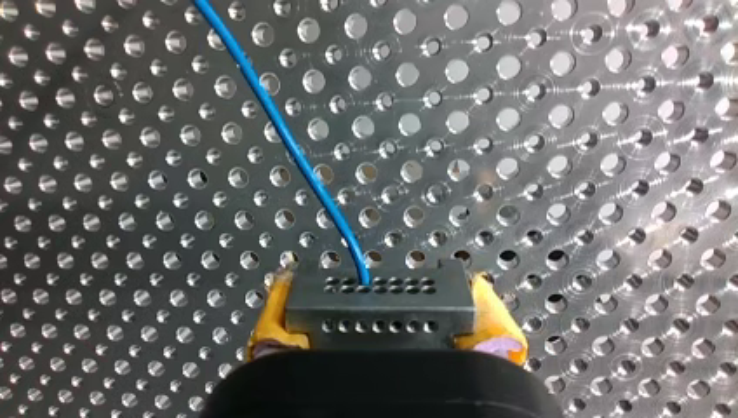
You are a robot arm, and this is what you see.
Measure point (x=321, y=248) to point (x=354, y=321), straight line. Use inches. No need to be exact. Leave out the unit. -> 5
how far is it point (x=263, y=227) to point (x=477, y=114)
Use inches. No need to be exact. Leave out the unit. -> 4
Which is closer: point (x=131, y=94), point (x=354, y=321)? -> point (x=354, y=321)
I want the one farther from the camera, point (x=451, y=141) or point (x=129, y=267). -> point (x=129, y=267)
please estimate depth for point (x=477, y=114)
Use inches. No need to be exact. Leave out the unit. -> 8
